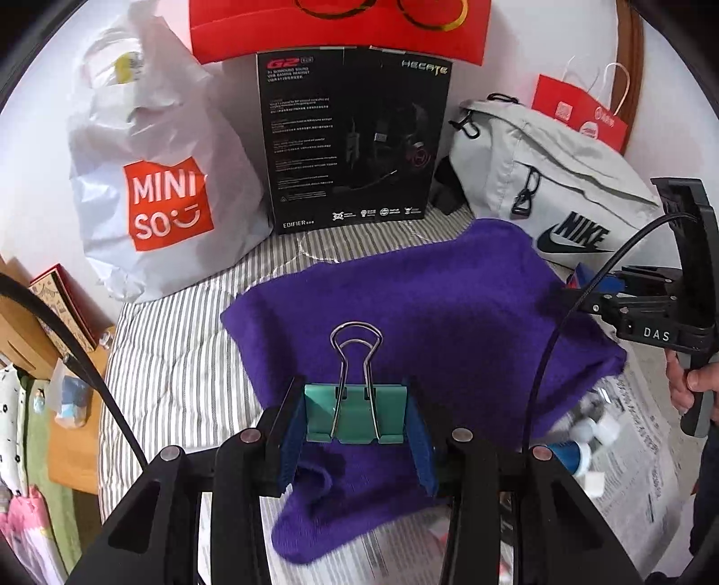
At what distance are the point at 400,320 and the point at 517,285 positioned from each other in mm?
159

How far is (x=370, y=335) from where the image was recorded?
0.808 feet

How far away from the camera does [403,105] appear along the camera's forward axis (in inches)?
9.39

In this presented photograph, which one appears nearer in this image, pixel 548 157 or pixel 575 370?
pixel 575 370

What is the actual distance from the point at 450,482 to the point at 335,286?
216mm

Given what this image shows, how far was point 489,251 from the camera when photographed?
11.83 inches

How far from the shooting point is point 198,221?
0.702 ft

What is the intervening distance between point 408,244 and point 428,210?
103 mm

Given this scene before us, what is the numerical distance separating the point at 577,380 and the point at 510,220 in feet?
0.705

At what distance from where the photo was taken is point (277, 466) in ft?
0.208

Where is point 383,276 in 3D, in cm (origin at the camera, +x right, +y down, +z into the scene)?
(2.9, -3.5, 27.3)

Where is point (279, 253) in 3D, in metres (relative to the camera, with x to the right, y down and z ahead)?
(-0.092, -0.072, 0.324)

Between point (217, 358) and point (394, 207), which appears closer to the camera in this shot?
point (217, 358)

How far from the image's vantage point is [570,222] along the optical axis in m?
0.272

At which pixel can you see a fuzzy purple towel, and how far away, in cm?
(440,306), 27.0 cm

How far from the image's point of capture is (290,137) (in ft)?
0.803

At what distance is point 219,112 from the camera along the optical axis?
0.169 m

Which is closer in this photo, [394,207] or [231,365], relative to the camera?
[231,365]
